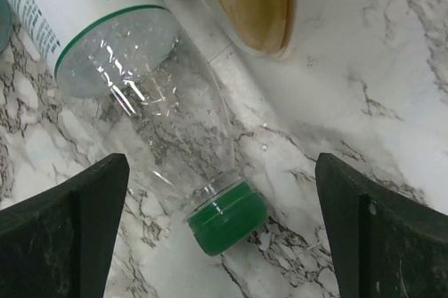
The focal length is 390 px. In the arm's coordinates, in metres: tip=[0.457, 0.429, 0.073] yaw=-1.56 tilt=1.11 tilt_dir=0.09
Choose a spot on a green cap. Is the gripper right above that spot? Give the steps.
Green cap: at (232, 214)
Going straight down, the gripper lands at: (236, 170)
Offset right in the picture ≈ 0.004 m
Offset up in the picture ≈ -0.020 m
Picture right, in the arm's axes = (cos(yaw), sin(yaw)) = (cos(-1.56), sin(-1.56)) = (0.011, -1.000)
Picture up, in the arm's axes = (-sin(yaw), cos(yaw)) = (1.000, 0.011)
Move = offset right × picture right + offset up × picture up = 0.004 × (0.011, -1.000) + (-0.020) × (1.000, 0.011) = (-0.020, -0.004) m
New position = tip + move = (0.457, 0.429) + (-0.020, -0.004) = (0.437, 0.425) m
Distance to move = √((-0.020)² + (-0.004)²) = 0.02040 m
Lined up (within 0.02 m)? 0.02040 ≥ 0.02, so no
